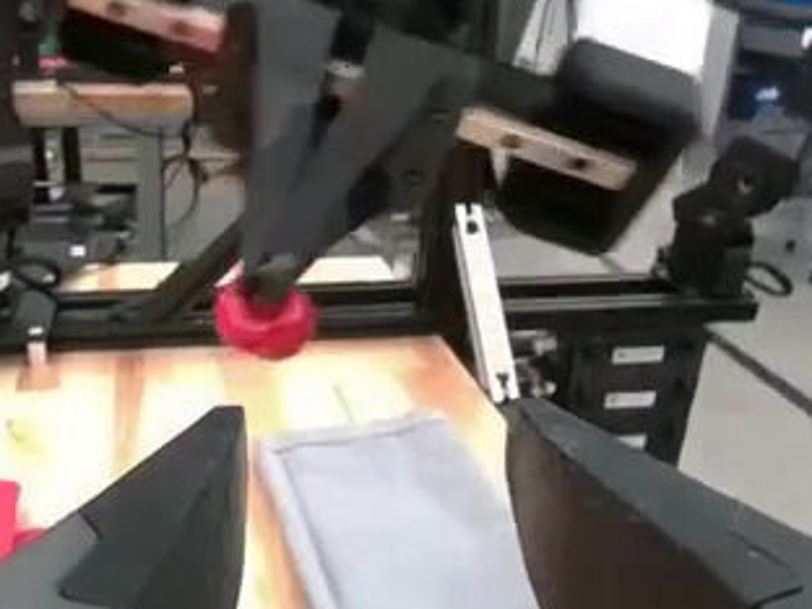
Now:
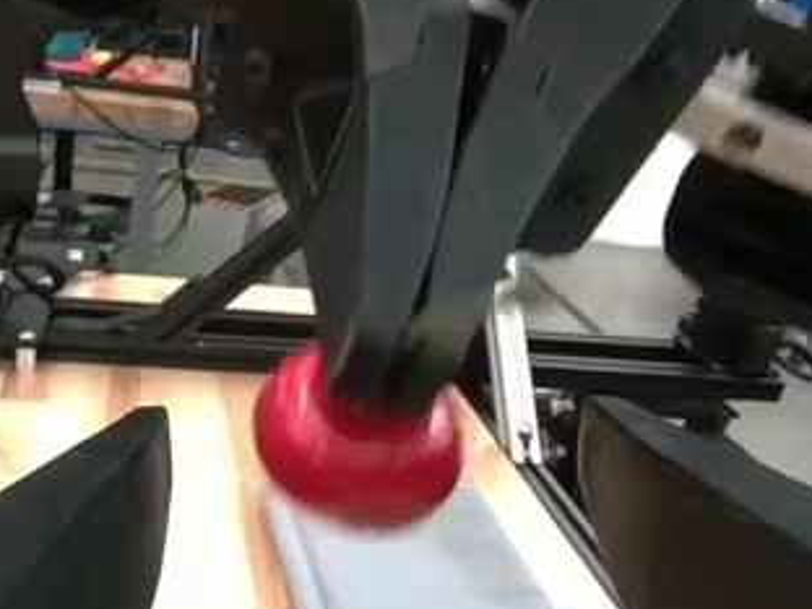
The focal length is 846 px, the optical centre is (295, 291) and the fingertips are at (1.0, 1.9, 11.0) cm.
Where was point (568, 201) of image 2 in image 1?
[402, 185]
